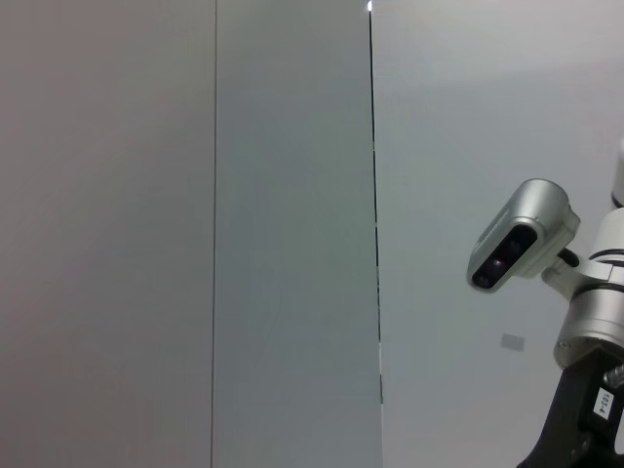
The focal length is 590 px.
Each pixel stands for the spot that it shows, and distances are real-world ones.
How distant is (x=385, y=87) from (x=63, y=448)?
737 mm

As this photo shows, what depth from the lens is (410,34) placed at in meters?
0.96

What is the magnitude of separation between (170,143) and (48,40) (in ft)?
0.46

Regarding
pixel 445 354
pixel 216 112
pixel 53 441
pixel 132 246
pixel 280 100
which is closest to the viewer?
pixel 53 441

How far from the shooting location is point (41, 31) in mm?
468

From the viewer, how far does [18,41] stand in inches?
17.65

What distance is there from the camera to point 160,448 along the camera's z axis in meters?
0.53

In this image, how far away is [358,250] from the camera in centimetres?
91.4

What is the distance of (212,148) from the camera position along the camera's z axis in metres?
0.63

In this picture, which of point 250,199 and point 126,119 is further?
point 250,199

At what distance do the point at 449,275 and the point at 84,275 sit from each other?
58.4 cm

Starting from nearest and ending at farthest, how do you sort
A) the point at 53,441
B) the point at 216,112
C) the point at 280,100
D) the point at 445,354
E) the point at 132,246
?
the point at 53,441 < the point at 132,246 < the point at 216,112 < the point at 280,100 < the point at 445,354

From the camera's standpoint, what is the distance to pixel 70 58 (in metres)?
0.48

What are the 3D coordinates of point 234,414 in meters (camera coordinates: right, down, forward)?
(-0.075, 0.187, 0.627)

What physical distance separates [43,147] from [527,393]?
696mm

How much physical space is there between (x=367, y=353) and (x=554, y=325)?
0.881 feet

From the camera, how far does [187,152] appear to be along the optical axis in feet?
1.95

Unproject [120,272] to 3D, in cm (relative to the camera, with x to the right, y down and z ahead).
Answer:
(-15.8, 3.1, 50.8)

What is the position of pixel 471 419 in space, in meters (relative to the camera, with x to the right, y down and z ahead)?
(0.240, 0.266, 0.867)

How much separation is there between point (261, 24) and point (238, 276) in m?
0.31

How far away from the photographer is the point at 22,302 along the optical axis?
0.43 m

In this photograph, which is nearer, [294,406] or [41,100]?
[41,100]

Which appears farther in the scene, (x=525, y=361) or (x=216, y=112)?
(x=525, y=361)
